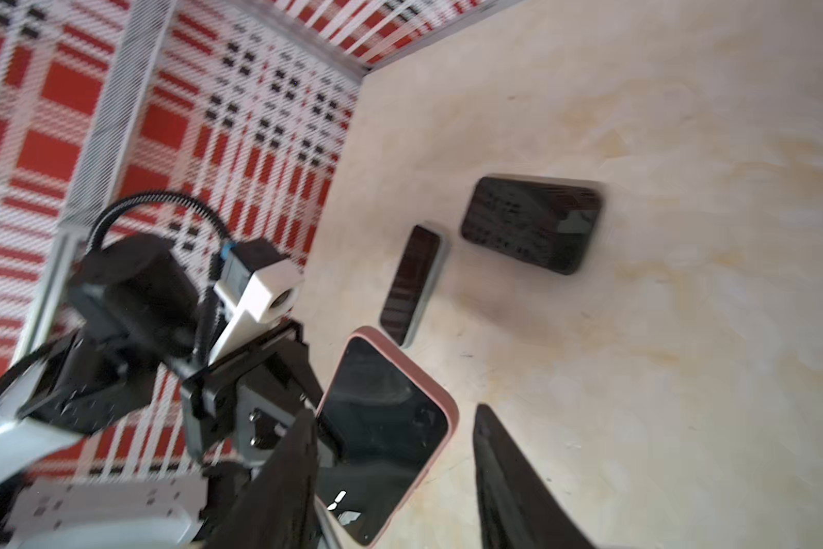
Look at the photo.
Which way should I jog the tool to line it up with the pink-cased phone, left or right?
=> left
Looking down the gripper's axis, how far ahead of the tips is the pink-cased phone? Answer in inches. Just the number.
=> 3.6
